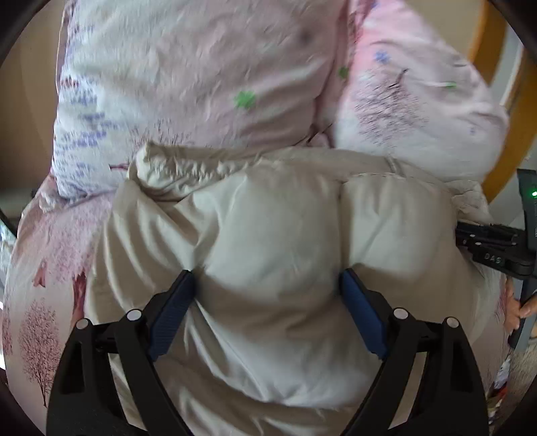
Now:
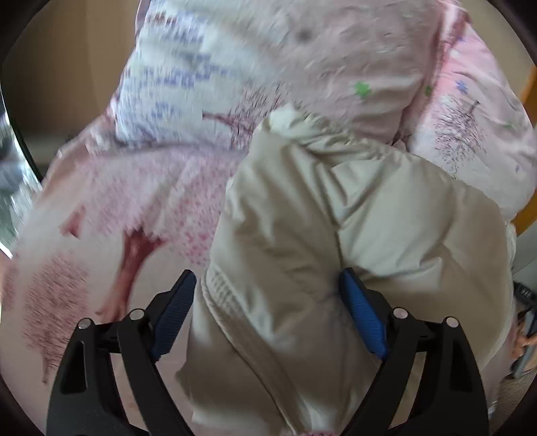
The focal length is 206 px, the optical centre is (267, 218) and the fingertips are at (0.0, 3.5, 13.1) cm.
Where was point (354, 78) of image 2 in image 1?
[235, 90]
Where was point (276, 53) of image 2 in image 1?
[152, 94]
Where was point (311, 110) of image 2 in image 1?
[192, 138]
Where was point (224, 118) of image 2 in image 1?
[125, 167]
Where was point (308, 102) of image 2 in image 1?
[189, 131]
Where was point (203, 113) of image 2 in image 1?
[109, 165]
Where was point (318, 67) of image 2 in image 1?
[192, 93]
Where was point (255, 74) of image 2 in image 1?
[138, 120]
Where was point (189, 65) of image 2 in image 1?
[90, 126]
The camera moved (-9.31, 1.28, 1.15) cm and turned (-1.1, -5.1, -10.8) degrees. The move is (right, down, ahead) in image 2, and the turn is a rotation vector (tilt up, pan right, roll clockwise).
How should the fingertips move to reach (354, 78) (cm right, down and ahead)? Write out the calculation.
Same point in image 1: (235, 90)
Lens distortion: too large to triangulate
Estimated depth ≈ 18.1 cm
Right of the camera ≈ 10.0 cm
Down from the camera ≈ -16.1 cm
Offset = (right, down, depth) - fingertips = (10.0, -16.1, 18.1) - (0.0, 3.5, 13.1) = (10.0, -19.6, 5.0) cm
Is that point where the fingertips would close? no
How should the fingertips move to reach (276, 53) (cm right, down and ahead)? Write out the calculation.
Same point in image 1: (152, 94)
Lens distortion: too large to triangulate
Estimated depth ≈ 16.4 cm
Right of the camera ≈ 0.9 cm
Down from the camera ≈ -17.3 cm
Offset = (right, down, depth) - fingertips = (0.9, -17.3, 16.4) - (0.0, 3.5, 13.1) = (0.9, -20.8, 3.3) cm
Is that point where the fingertips would close? no
